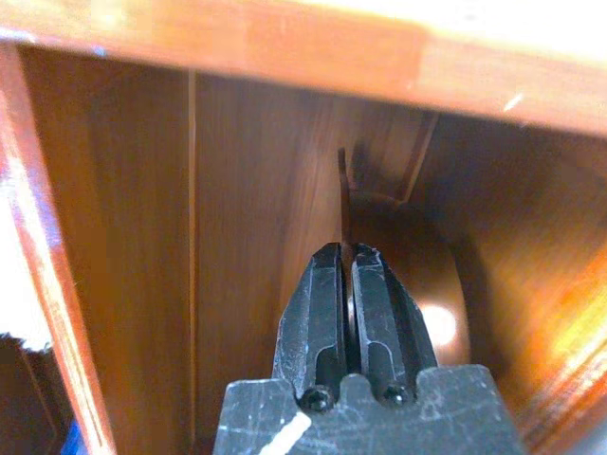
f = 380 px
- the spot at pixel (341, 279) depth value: 9 cm
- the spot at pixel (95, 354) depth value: 13 cm
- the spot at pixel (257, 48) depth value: 7 cm
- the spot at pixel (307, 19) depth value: 7 cm
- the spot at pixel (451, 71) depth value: 7 cm
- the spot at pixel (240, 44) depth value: 7 cm
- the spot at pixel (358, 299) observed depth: 8 cm
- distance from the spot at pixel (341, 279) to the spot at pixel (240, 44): 5 cm
